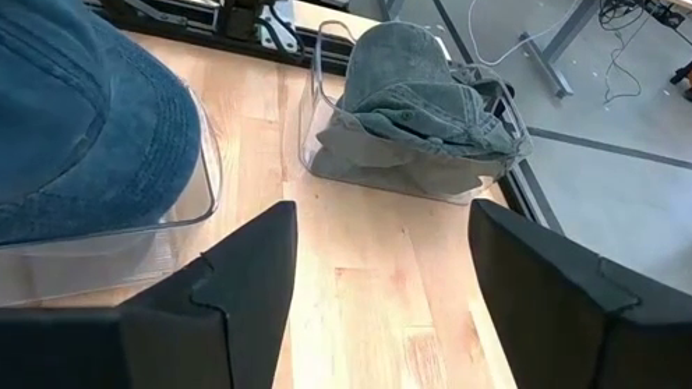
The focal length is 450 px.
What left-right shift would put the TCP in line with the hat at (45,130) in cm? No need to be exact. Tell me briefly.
Maybe 15 centimetres left.
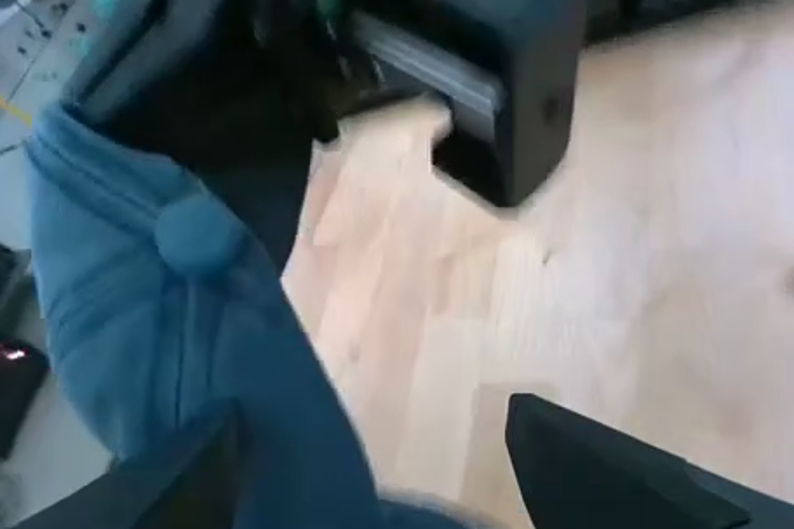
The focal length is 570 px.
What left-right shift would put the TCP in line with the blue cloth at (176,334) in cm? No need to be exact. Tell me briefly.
Maybe 4 centimetres left.
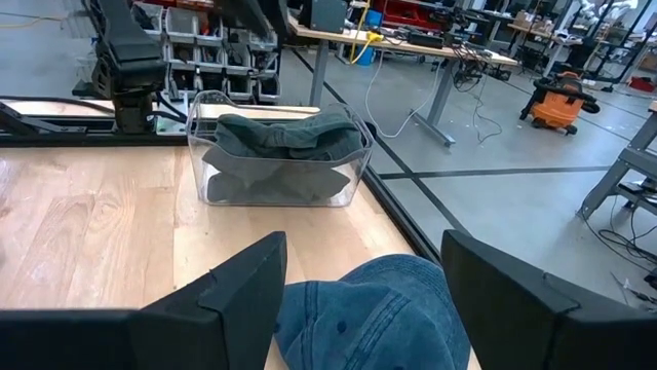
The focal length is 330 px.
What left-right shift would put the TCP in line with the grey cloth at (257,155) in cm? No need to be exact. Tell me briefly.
Maybe 11 centimetres left.
